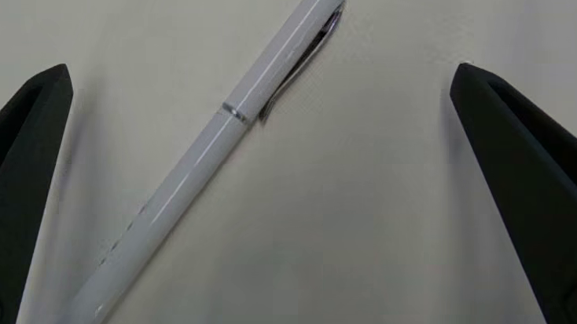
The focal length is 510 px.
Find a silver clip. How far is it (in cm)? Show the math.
Location: (328, 27)
Endpoints: (260, 119), (343, 9)
Apparent size = sqrt((343 - 260)**2 + (119 - 9)**2) = 138 px
True size ~ 3.9 cm
Depth = focal length * true size / apparent size = 510 * 3.9 / 138 = 14.4 cm
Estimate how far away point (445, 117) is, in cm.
13.7
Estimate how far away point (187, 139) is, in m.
0.142
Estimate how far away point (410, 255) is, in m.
0.131
